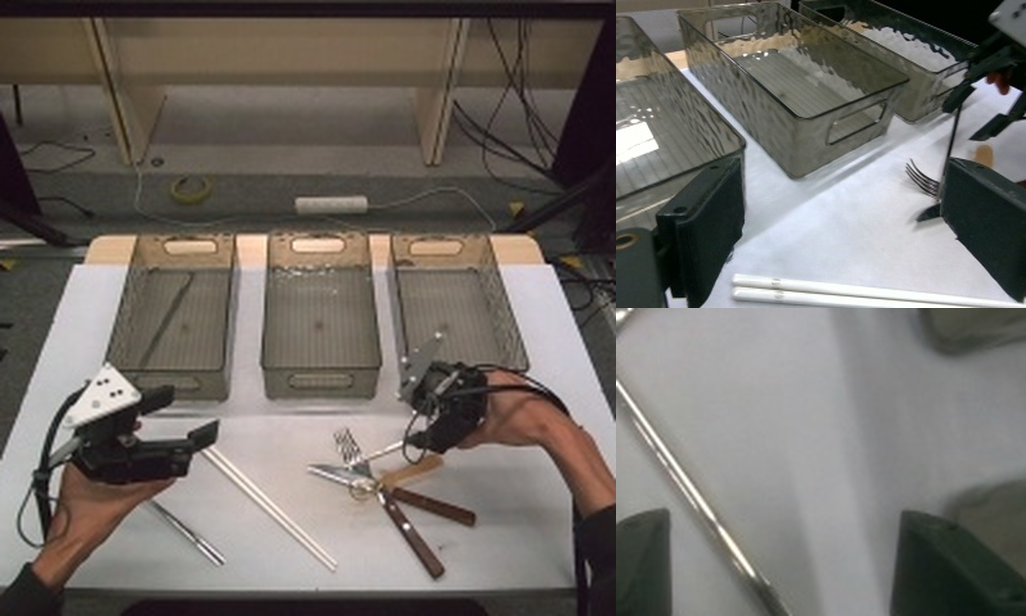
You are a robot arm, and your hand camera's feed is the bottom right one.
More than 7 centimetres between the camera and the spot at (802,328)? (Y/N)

Y

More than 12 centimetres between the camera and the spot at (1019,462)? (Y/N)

Y

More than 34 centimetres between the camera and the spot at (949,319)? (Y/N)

N

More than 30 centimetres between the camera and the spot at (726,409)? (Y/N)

N

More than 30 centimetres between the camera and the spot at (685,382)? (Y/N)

N

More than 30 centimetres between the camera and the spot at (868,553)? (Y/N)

N

